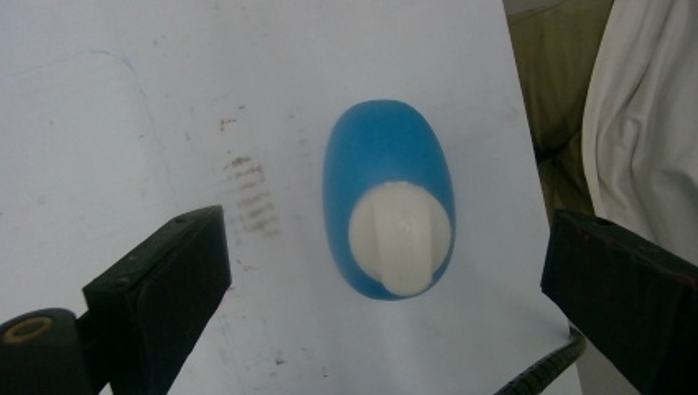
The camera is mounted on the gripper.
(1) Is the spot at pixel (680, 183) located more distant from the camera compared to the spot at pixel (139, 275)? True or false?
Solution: true
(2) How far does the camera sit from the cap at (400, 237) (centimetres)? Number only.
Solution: 10.3
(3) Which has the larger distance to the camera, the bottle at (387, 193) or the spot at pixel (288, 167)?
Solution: spot at pixel (288, 167)
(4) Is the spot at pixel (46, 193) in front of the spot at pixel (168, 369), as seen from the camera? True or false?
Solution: false
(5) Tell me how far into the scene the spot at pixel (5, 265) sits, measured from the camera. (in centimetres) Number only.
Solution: 29.5
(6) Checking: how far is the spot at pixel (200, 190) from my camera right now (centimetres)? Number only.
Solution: 29.5
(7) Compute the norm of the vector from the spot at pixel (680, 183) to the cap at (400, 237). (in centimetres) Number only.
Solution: 38.7
